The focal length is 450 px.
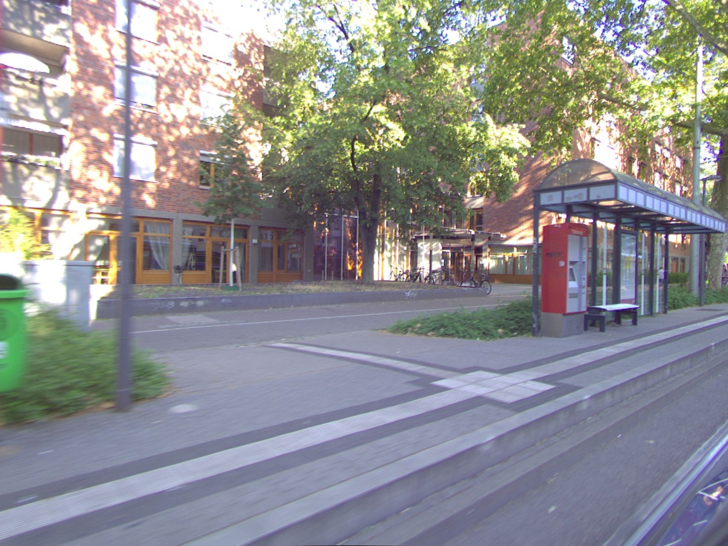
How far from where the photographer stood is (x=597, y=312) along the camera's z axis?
355 inches

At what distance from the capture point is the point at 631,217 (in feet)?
37.2

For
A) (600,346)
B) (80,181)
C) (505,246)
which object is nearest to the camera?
(600,346)

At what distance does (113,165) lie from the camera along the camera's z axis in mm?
18952

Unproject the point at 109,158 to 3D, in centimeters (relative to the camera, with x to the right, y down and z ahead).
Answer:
(-1076, -466, 1876)

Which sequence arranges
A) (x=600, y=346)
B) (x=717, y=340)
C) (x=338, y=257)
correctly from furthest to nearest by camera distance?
(x=338, y=257)
(x=717, y=340)
(x=600, y=346)

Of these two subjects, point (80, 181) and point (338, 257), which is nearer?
point (80, 181)

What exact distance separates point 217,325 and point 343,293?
20.6ft

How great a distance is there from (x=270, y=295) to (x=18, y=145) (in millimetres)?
13716

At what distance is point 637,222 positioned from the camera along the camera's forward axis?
11601mm

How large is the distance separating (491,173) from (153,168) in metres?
15.6

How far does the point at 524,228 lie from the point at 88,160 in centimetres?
2954

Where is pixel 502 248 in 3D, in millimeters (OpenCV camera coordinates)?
(11877, -2021, 39337)

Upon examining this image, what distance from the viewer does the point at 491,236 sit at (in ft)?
112

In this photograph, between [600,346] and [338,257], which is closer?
[600,346]

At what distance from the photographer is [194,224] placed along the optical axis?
24.1 meters

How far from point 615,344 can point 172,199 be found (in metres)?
19.1

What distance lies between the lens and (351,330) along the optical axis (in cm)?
950

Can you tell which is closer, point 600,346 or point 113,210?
point 600,346

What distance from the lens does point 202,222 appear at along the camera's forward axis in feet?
71.3

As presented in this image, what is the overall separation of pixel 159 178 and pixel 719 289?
2419cm

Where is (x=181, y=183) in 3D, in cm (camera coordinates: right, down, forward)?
(-853, -403, 2082)

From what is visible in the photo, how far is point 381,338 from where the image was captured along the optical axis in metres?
7.84
